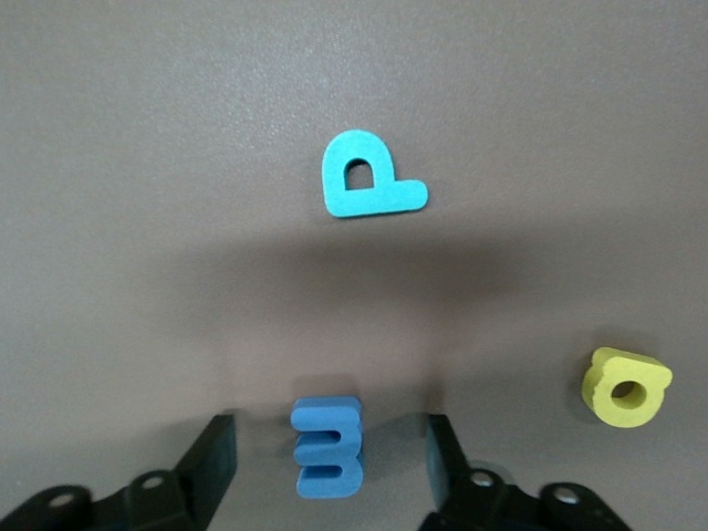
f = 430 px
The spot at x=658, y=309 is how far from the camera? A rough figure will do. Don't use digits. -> Fourteen centimetres
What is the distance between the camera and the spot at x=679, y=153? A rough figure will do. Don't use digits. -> Thirteen centimetres
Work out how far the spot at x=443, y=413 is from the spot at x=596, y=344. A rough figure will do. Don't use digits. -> Six centimetres
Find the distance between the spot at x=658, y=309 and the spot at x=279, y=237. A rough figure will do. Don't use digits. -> Thirteen centimetres
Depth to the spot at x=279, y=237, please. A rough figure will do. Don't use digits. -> Fourteen centimetres
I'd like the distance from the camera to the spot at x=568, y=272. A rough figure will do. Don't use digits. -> Fourteen centimetres
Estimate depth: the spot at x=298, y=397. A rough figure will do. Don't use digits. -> Fifteen centimetres
